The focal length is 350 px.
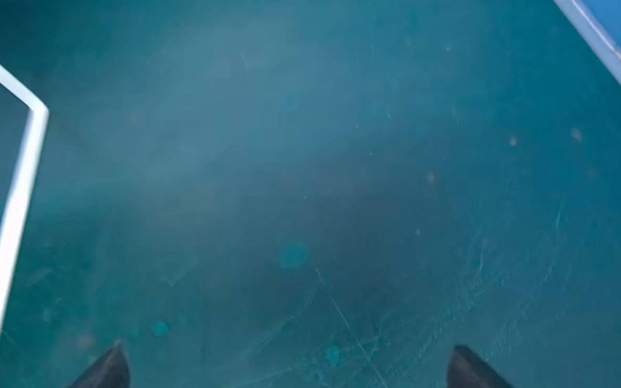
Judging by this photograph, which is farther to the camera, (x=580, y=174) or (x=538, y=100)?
(x=538, y=100)

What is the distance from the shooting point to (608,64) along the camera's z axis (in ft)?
0.881

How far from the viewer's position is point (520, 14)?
291 millimetres

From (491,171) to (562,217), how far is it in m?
0.044

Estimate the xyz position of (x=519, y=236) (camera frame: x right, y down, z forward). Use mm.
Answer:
(119, 23, 218)

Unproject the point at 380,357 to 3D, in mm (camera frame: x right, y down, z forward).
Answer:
(35, 79, 193)

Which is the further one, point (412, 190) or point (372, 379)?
point (412, 190)

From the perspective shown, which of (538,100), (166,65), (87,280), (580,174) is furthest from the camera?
(166,65)

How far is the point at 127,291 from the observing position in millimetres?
208

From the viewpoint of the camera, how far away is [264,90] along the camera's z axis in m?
0.266

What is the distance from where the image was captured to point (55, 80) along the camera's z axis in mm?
279

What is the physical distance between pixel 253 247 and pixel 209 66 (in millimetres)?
148

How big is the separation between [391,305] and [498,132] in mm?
131

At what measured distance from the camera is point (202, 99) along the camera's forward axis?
0.866ft

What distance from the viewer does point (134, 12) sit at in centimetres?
30.9

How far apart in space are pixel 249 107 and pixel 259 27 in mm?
78

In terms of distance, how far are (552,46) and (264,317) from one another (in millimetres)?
275

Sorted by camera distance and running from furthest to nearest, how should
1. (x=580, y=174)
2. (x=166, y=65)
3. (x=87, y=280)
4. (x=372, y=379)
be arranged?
(x=166, y=65) > (x=580, y=174) > (x=87, y=280) > (x=372, y=379)

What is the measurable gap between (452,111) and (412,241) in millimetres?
96

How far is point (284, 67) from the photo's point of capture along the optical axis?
0.275 m

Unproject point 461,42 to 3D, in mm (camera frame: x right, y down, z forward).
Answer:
(114, -109, 280)

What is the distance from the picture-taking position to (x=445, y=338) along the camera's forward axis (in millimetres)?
196
